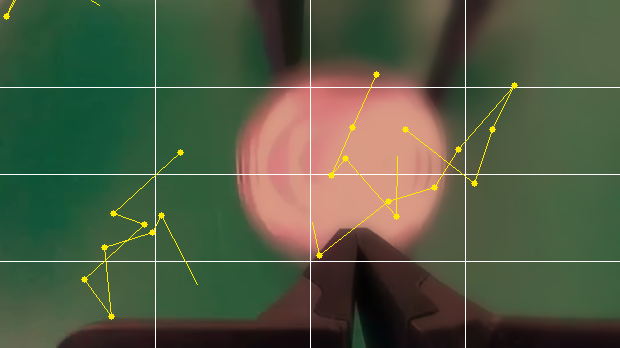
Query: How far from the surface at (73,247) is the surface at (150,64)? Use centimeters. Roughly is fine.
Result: 11cm.
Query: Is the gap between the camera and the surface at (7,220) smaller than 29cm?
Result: Yes.
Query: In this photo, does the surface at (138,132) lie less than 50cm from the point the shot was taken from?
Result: Yes.
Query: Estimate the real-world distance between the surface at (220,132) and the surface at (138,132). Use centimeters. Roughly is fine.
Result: 5cm.
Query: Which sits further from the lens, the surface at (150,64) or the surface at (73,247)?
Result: The surface at (150,64).
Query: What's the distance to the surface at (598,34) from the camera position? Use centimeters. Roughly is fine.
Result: 20cm.
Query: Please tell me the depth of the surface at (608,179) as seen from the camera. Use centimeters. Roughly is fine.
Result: 17cm.
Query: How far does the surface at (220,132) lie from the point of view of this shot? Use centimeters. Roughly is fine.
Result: 20cm.
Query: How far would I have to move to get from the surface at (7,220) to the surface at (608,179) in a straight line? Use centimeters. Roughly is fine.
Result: 31cm.
